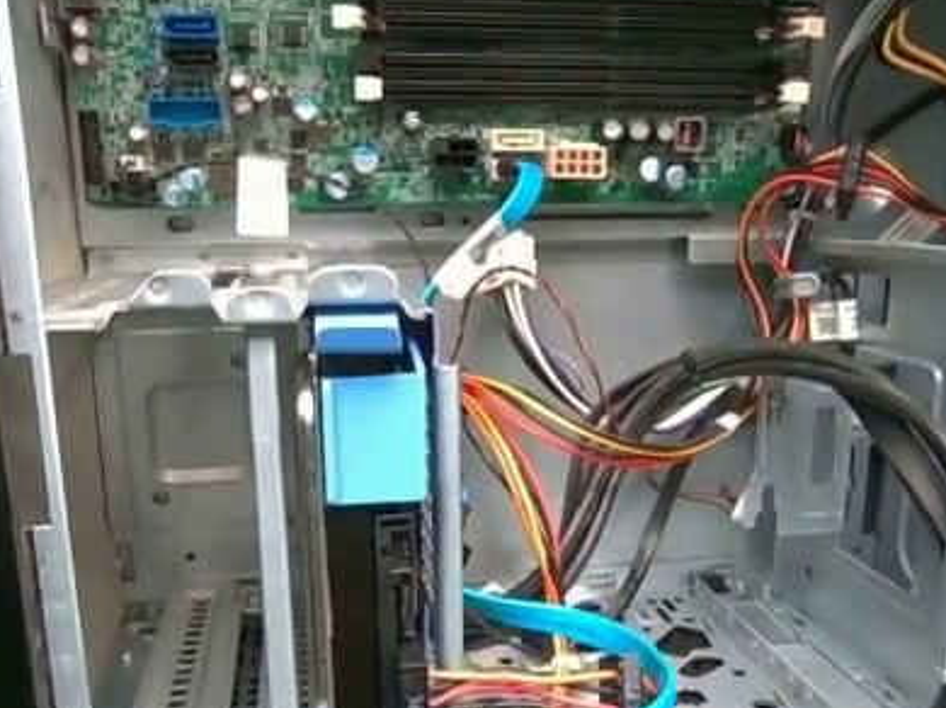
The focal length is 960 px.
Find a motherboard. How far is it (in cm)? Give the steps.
Position in the image: (406, 23)
Edge pixels: (61, 32), (808, 32)
Span in pixels = 808 − 61 = 747 px
Actual span ≈ 23.6 cm
Depth = focal length × actual span ÷ span in pixels = 960 × 23.6 ÷ 747 = 30.3 cm
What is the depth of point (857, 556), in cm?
32.3
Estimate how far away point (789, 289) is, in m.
0.32
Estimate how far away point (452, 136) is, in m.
0.31
